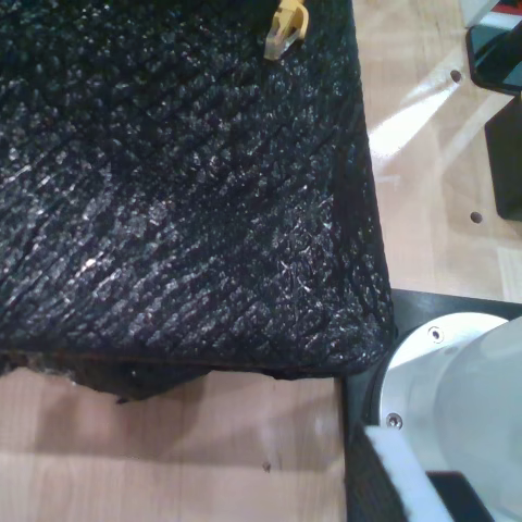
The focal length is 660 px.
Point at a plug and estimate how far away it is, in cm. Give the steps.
Location: (285, 30)
Opposite edges: (271, 25), (305, 36)
Size in the image = √((305 - 271)² + (36 - 25)²) = 36 px
Physical size ≈ 1.6 cm
Depth = focal length · physical size / size in the image = 660 · 1.6 / 36 = 29.3 cm
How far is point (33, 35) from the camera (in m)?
0.27
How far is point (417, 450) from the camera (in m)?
0.32
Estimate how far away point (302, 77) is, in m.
0.29
